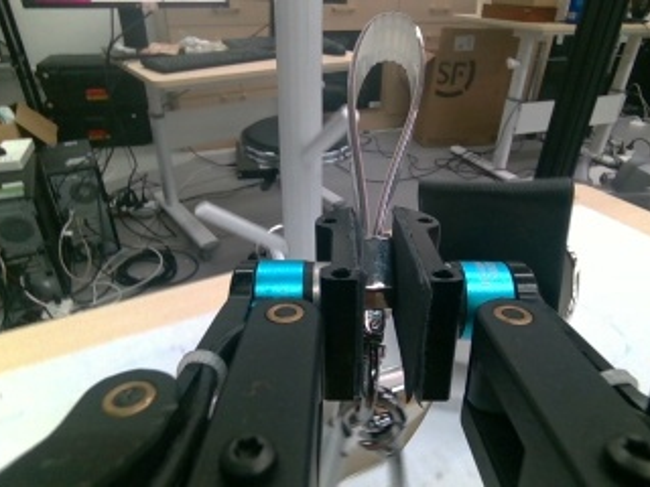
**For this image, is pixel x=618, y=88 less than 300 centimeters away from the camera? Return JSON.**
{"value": true}

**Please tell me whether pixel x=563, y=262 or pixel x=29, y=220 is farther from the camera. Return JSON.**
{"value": "pixel x=29, y=220"}

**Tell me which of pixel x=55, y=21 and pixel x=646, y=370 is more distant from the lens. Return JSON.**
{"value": "pixel x=55, y=21"}

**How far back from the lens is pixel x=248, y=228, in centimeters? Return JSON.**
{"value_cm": 22}

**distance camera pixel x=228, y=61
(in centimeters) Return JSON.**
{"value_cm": 137}

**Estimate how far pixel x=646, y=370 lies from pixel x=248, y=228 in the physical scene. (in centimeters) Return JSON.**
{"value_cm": 33}

